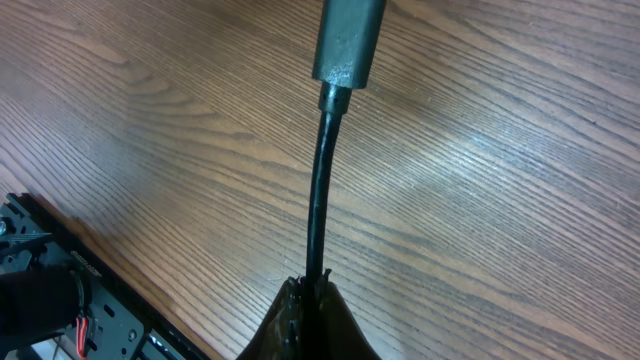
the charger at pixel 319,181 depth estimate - 0.084 metres
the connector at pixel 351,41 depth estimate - 0.071 metres
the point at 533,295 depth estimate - 0.228 metres
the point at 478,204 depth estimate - 0.241 metres
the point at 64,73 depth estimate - 0.385 metres
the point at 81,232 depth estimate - 0.364 metres
